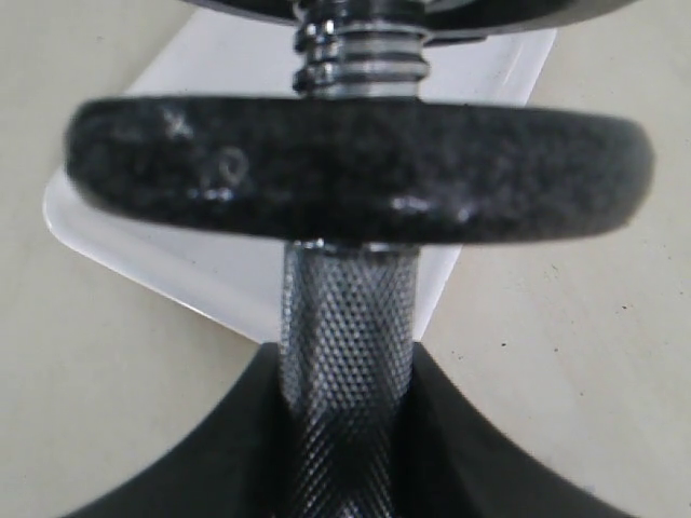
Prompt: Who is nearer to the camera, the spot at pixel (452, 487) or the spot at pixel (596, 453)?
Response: The spot at pixel (452, 487).

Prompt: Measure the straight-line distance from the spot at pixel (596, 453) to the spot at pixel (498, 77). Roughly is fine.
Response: Approximately 21 cm.

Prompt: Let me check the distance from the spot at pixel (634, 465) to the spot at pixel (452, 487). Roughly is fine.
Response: Approximately 20 cm.

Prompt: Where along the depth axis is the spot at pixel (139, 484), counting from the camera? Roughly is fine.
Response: Approximately 7 cm.

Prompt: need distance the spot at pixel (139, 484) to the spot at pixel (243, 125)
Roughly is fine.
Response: Approximately 5 cm.

